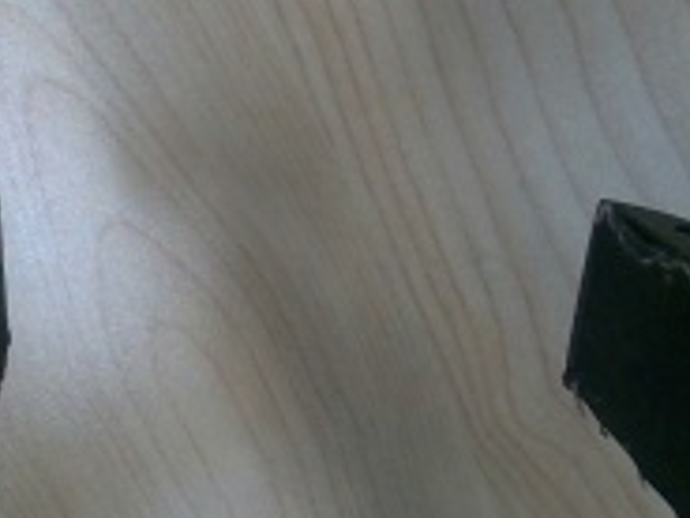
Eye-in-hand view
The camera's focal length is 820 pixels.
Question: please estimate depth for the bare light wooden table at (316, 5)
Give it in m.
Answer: 0.145

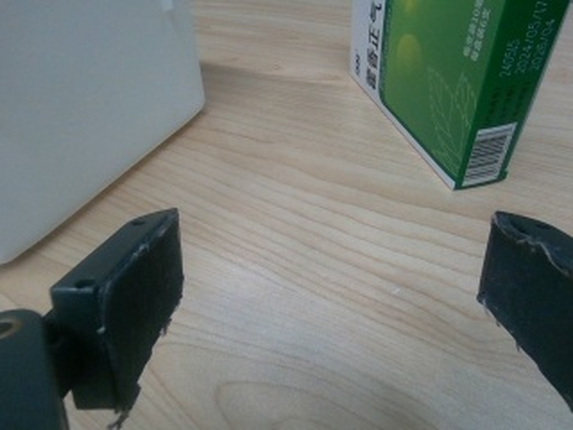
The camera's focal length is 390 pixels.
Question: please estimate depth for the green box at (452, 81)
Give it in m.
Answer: 0.167

